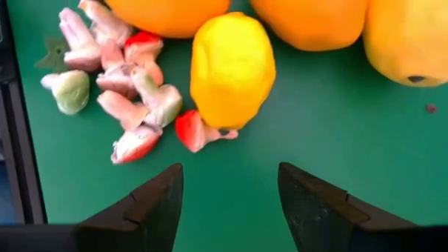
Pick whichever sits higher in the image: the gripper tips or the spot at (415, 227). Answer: The gripper tips.
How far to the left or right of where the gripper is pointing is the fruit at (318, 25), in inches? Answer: Right by 2.1 inches.
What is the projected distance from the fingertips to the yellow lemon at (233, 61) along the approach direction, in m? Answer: Approximately 0.038 metres.
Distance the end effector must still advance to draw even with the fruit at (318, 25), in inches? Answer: Approximately 2.3 inches.
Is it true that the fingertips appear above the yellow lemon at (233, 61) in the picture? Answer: No.
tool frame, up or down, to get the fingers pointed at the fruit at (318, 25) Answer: Up.
